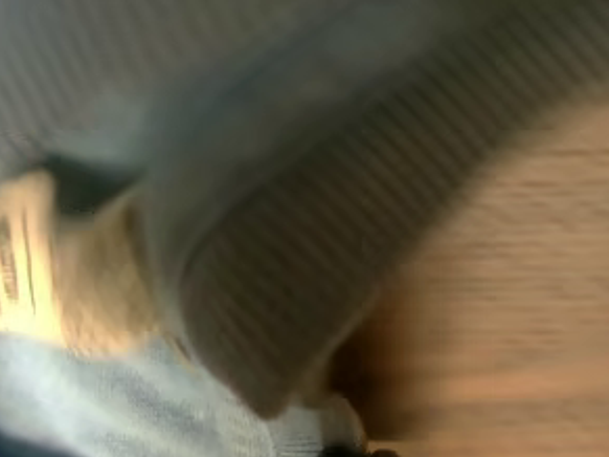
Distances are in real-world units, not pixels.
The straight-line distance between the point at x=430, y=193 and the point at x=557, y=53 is 3.2 cm.
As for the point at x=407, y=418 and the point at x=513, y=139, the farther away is the point at x=407, y=418.
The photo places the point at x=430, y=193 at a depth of 11.7 cm.
